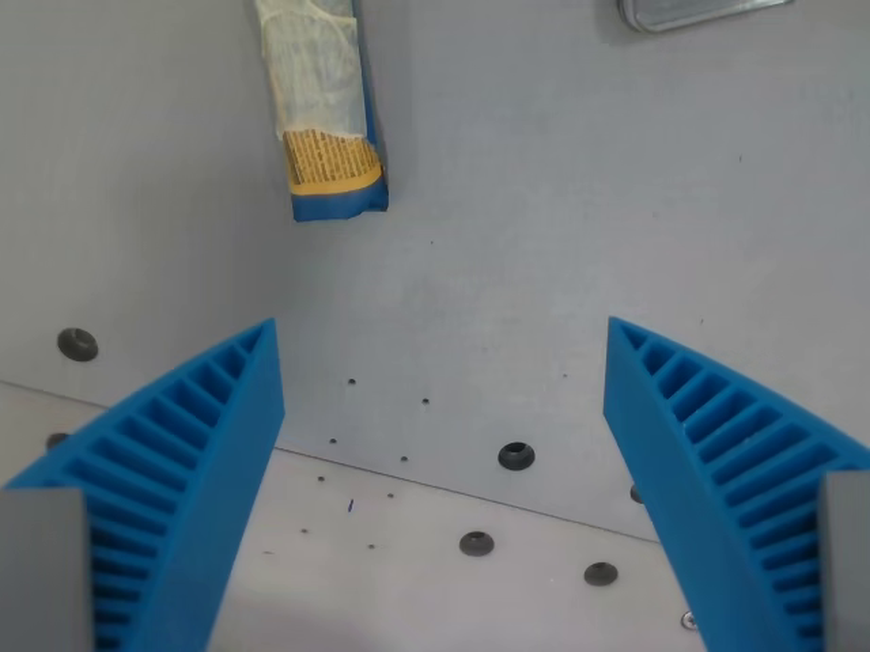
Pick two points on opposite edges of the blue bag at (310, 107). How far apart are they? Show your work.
Real size ≈ 3.6 cm
Opposite edges: (274, 114), (372, 97)
Size in the image = √((372 − 274)² + (114 − 97)²) = 99 px
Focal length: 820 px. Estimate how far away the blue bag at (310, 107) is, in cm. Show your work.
Distance from the camera = focal length × real size / size in the image = 820 × 3.6 / 99 = 29.8 cm
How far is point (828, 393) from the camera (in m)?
0.384
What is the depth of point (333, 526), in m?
0.426
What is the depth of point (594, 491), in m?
0.414
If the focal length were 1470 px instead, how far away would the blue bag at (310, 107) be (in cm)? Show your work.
Distance from the camera = focal length × real size / size in the image = 1470 × 3.6 / 99 = 53.5 cm
